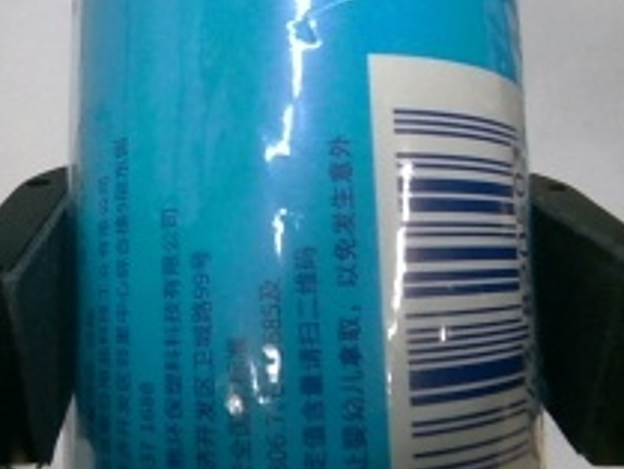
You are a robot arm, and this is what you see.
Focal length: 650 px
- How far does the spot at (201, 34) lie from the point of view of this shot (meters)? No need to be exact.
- 0.07 meters.
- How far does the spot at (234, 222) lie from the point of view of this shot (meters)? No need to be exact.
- 0.07 meters.
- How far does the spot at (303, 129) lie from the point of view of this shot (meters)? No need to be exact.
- 0.07 meters.
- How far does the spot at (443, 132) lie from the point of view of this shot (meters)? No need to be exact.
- 0.08 meters.
